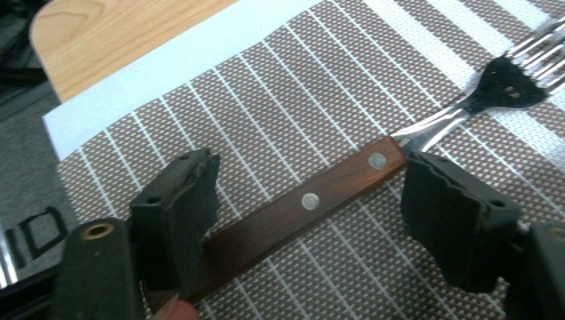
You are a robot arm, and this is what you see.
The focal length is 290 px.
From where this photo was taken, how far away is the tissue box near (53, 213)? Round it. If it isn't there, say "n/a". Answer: n/a
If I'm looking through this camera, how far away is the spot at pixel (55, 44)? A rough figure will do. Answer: 168 millimeters.
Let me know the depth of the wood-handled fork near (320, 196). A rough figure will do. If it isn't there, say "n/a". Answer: 100 millimeters.
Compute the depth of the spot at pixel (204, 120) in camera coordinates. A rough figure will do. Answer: 120 millimeters.
